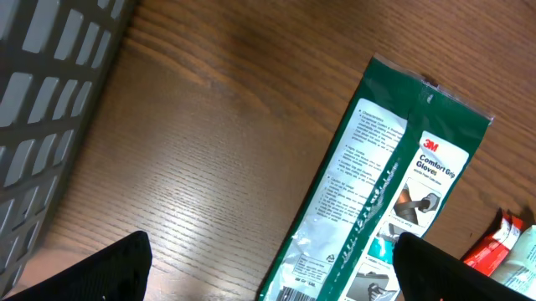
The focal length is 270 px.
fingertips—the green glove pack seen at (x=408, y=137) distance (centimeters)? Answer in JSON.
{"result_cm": 21}
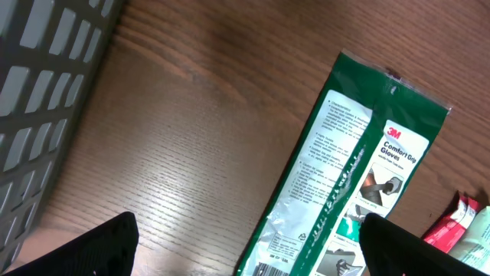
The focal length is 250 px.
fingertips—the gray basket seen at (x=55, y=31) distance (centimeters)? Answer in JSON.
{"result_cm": 15}
